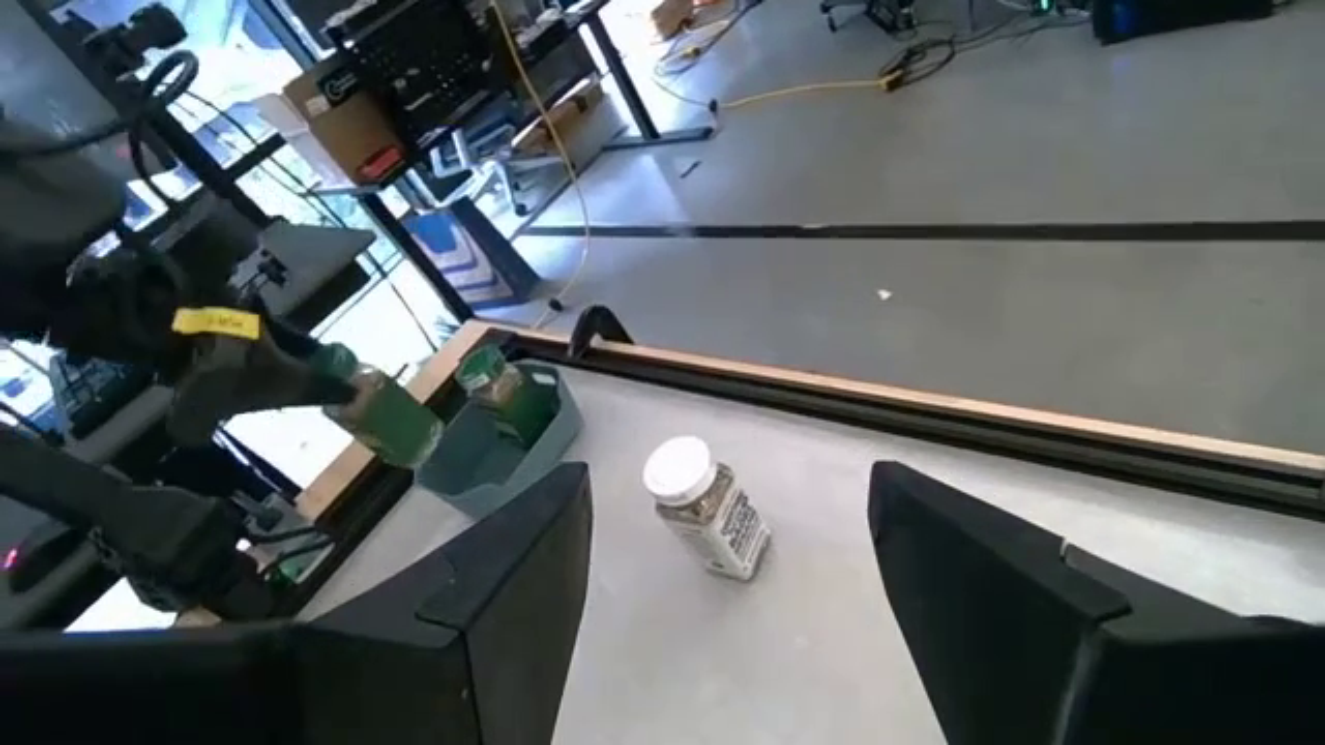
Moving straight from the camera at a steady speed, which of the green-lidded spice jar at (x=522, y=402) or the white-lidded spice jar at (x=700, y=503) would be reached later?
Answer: the green-lidded spice jar
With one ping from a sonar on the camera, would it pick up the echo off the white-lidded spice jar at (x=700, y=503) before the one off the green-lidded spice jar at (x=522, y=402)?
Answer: yes
